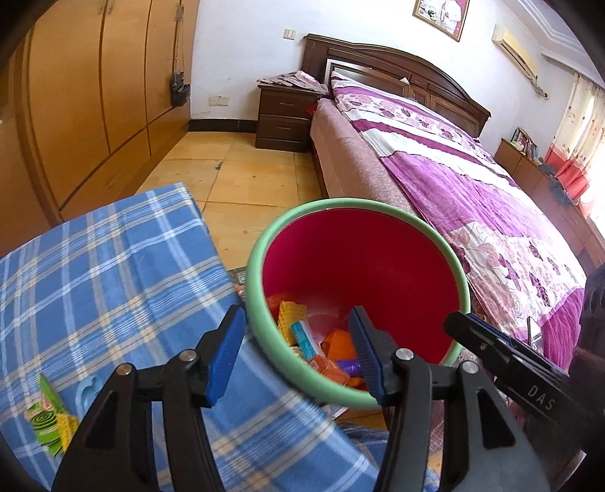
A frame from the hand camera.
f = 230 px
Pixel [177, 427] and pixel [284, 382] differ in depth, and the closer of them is pixel [177, 427].
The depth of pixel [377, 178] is 69 centimetres.
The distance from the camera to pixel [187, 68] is 124 centimetres.
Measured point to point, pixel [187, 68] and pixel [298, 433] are 209 centimetres apart.
